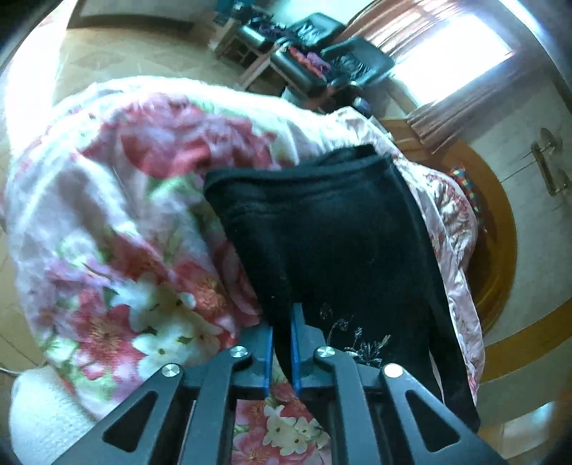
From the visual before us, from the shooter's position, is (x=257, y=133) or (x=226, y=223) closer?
(x=226, y=223)

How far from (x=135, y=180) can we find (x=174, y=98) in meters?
0.071

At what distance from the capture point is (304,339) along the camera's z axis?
3.22 inches

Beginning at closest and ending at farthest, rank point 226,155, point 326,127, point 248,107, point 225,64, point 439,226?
point 226,155
point 248,107
point 326,127
point 439,226
point 225,64

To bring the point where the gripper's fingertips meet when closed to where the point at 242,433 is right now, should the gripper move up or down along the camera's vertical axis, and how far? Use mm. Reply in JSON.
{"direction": "down", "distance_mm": 72}

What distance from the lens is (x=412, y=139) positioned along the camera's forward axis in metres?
1.378

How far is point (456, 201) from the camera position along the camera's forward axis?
1.046 metres

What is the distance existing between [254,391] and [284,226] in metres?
0.085

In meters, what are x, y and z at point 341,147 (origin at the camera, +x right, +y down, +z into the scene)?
(0.062, -0.104, 0.200)

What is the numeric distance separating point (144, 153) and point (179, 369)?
0.352 ft

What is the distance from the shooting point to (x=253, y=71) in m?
1.362

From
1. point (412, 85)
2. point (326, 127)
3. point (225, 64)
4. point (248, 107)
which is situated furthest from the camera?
point (225, 64)

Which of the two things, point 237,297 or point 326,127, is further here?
point 326,127

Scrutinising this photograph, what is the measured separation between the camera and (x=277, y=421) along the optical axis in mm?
110

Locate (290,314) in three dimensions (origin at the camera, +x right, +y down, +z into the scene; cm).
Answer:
(0.4, 3.1, 10.1)

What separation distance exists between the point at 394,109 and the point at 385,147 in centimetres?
141.5

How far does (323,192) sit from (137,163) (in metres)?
0.117

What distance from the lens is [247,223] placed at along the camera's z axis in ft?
0.353

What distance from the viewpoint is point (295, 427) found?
114mm

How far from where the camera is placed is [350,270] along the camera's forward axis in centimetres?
14.8

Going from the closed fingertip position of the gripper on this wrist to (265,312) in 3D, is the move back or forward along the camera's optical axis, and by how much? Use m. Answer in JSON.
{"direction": "back", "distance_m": 0.030}

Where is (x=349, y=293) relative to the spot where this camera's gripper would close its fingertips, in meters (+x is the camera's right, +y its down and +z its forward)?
(0.047, -0.005, 0.013)

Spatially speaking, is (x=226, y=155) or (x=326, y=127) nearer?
(x=226, y=155)

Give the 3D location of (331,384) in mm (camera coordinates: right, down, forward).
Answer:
(17, 44, 61)

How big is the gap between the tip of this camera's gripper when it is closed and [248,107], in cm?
15.0

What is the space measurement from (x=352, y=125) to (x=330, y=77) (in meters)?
1.140

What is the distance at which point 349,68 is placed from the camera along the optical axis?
1343mm
